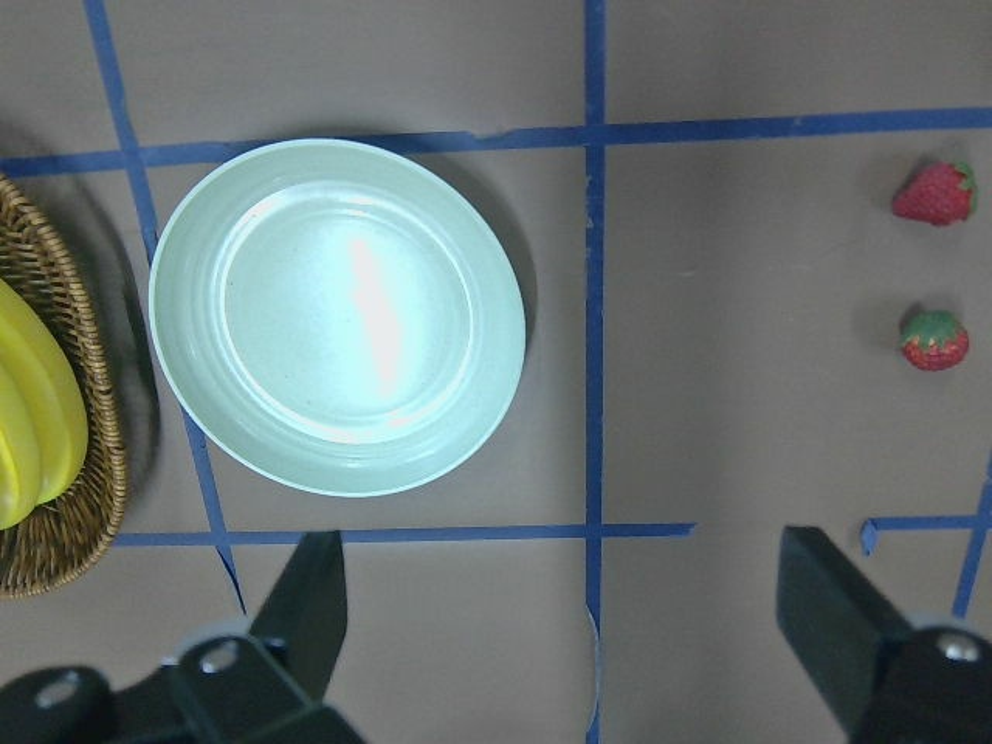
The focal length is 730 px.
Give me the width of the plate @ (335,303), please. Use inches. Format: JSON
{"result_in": 7.7}
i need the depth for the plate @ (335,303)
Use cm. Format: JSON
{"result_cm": 39.1}
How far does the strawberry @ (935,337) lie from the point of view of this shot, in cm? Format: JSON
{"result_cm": 37.2}
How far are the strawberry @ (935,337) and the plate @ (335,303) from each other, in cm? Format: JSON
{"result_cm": 31.4}
